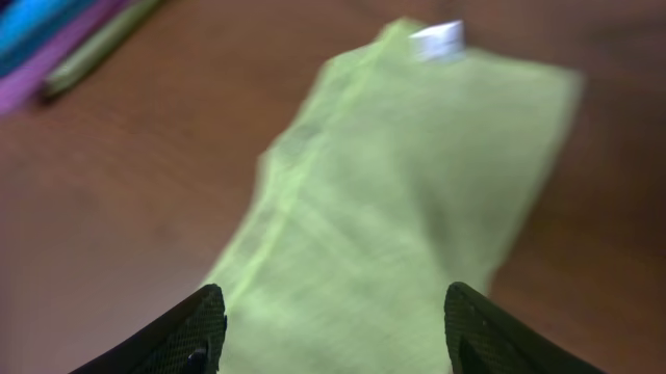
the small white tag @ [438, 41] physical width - 3.2 cm
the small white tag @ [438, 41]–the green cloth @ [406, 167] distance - 9.7 cm
